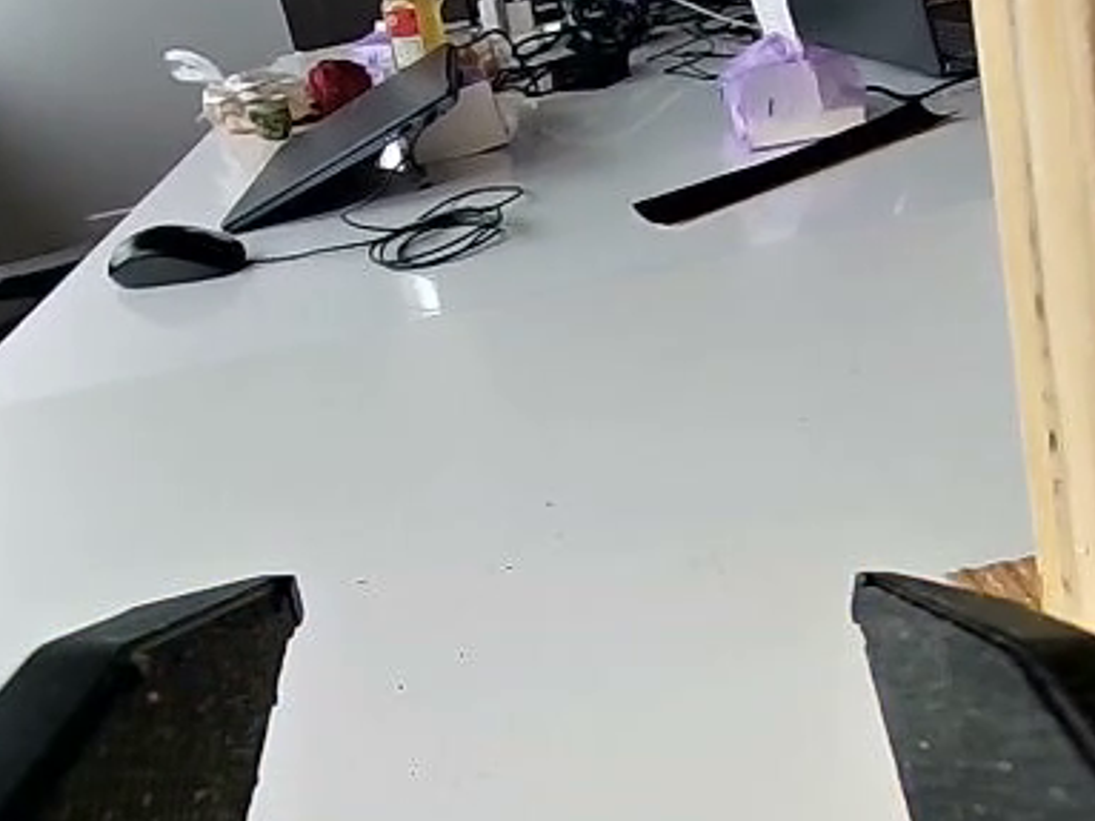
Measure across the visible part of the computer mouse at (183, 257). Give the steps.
True span ≈ 9.7 cm
Edges: (112, 257), (244, 257)
Span in pixels = 244 - 112 = 132 px
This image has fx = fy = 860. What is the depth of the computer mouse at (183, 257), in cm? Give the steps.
Depth = focal length × true span / span in pixels = 860 × 9.7 / 132 = 63.2 cm
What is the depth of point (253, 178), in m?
0.926
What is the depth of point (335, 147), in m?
0.802
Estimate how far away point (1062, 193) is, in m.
0.142
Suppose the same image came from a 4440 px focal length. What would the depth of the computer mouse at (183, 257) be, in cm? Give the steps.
Depth = focal length × true span / span in pixels = 4440 × 9.7 / 132 = 326.3 cm
